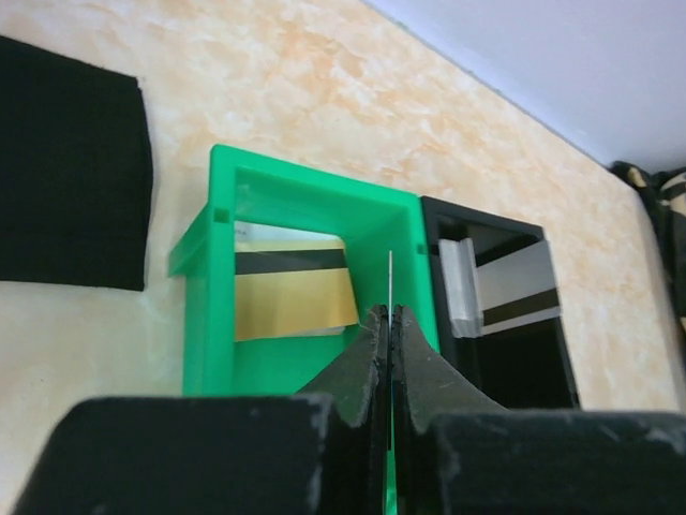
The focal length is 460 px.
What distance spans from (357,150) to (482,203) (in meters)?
0.141

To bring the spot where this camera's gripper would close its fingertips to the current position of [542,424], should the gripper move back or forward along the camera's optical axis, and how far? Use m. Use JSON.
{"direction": "back", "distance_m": 0.117}

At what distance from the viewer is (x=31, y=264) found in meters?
0.224

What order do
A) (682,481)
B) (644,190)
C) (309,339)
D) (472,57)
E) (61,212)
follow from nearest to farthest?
(682,481) → (61,212) → (309,339) → (472,57) → (644,190)

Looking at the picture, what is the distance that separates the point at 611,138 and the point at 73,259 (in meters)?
0.637

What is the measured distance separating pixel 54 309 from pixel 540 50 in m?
0.509

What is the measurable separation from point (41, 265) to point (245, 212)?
9.6cm

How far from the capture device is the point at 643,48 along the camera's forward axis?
47.0cm

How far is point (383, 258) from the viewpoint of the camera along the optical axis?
274mm

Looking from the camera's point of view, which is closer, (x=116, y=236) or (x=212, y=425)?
(x=212, y=425)

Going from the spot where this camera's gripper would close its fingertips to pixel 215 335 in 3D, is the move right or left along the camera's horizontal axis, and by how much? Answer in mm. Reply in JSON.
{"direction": "left", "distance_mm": 65}

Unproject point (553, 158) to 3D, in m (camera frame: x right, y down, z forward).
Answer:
(0.252, -0.119, 0.530)

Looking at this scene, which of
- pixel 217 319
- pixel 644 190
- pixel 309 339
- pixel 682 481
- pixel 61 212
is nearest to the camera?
pixel 682 481

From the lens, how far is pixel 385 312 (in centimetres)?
13.6

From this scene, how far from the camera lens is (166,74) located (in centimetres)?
30.2

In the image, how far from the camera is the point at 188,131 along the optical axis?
11.70 inches

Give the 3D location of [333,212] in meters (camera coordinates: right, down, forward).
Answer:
(-0.005, -0.025, 0.267)

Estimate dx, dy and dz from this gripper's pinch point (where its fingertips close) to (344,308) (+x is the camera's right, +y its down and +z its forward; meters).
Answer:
(-0.014, 0.012, 0.134)

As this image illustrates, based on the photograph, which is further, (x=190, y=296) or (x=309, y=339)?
(x=309, y=339)

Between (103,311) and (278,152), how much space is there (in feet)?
0.491

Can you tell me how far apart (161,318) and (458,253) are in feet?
0.589

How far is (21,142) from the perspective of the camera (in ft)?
0.775

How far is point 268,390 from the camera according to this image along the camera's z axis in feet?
0.878

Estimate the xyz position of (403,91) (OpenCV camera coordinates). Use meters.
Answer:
(0.056, -0.152, 0.420)

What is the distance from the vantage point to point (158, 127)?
0.944ft

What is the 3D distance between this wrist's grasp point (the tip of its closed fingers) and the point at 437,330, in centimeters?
10.5

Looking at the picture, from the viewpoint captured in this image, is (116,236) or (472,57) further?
(472,57)
